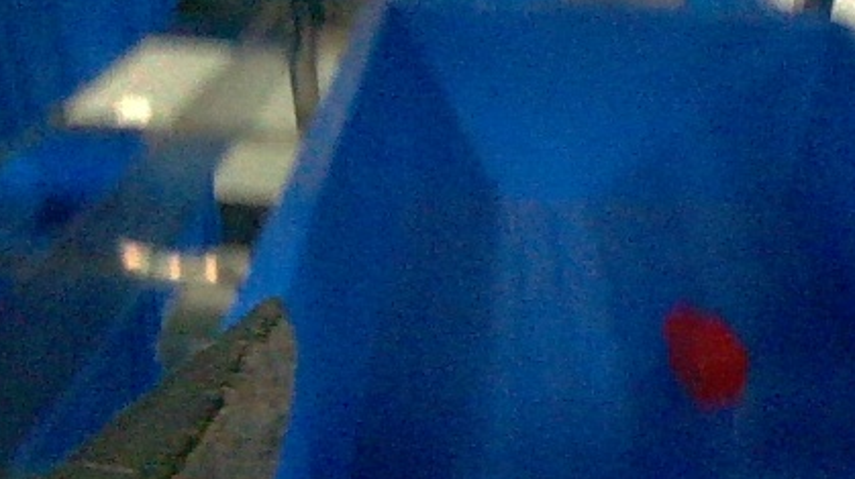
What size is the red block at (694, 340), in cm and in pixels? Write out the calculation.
Physical span ≈ 6.6 cm
Endpoints: (671, 308), (736, 399)
Span in the image = √((736 - 671)² + (399 - 308)²) = 112 px
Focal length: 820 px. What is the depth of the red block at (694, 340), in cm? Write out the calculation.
Distance = focal length × physical span / span in the image = 820 × 6.6 / 112 = 48.3 cm
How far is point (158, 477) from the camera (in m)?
0.069
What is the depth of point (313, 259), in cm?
34.7
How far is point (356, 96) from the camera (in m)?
0.449
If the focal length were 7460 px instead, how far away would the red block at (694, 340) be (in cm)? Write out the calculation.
Distance = focal length × physical span / span in the image = 7460 × 6.6 / 112 = 439.6 cm
